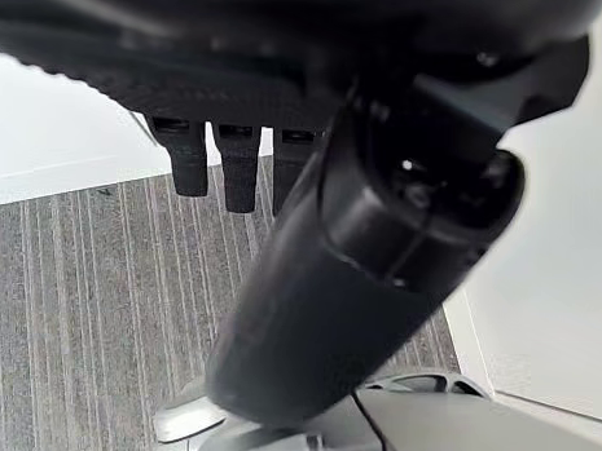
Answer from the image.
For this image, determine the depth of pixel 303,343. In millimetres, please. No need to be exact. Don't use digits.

Sixty-three millimetres.

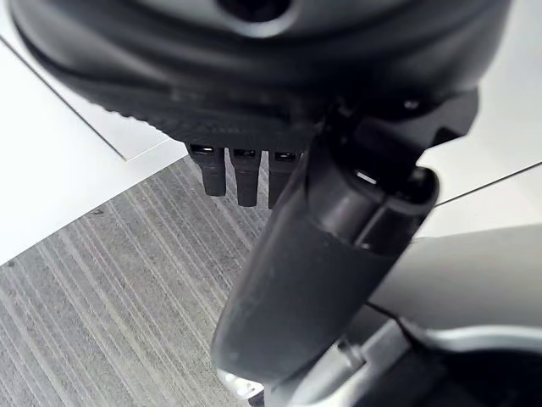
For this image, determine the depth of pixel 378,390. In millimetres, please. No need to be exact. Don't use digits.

Sixty-nine millimetres.

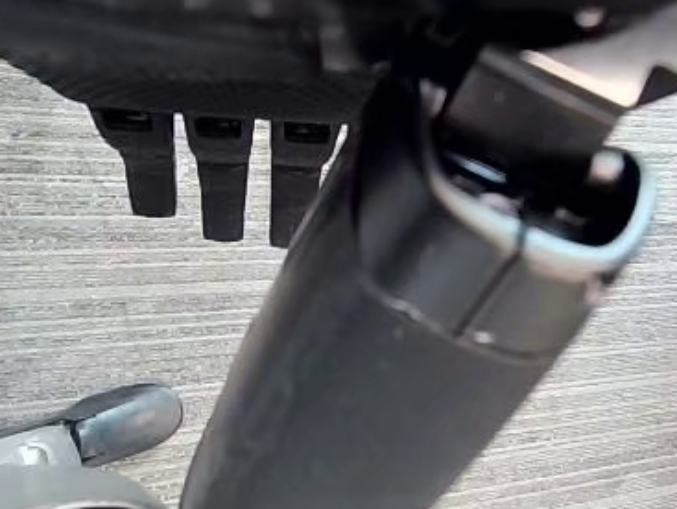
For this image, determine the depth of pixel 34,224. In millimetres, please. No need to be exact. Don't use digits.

Five hundred eighty-two millimetres.

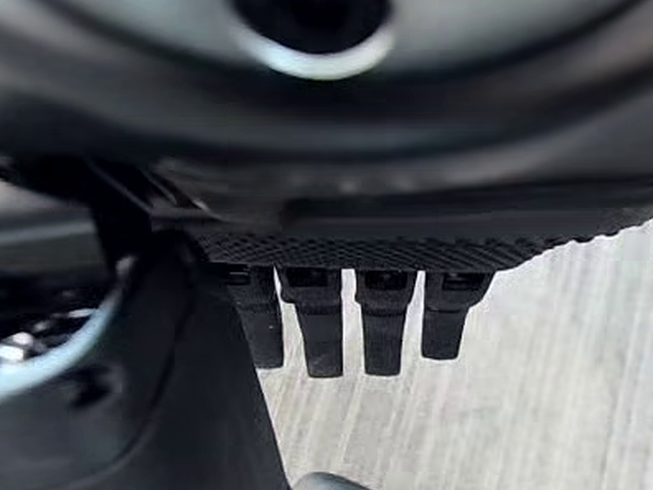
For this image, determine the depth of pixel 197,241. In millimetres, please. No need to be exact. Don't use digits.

Seventy-one millimetres.

